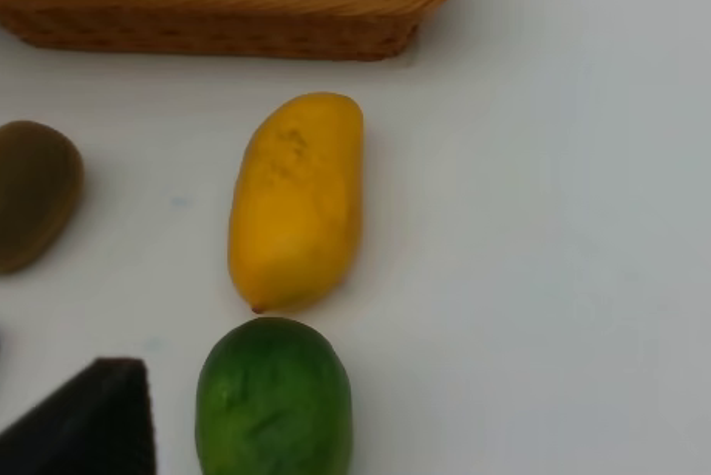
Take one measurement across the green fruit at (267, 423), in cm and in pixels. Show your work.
True span ≈ 5.5 cm
Endpoints: (197, 423), (351, 423)
Span in pixels = 351 - 197 = 154 px
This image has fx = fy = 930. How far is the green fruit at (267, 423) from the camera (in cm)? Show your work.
Distance from the camera = focal length × true span / span in pixels = 930 × 5.5 / 154 = 33.2 cm
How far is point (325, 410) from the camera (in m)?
0.33
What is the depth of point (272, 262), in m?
0.40
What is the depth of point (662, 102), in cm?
50.9
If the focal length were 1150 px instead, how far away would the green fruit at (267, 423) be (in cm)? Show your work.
Distance from the camera = focal length × true span / span in pixels = 1150 × 5.5 / 154 = 41.1 cm
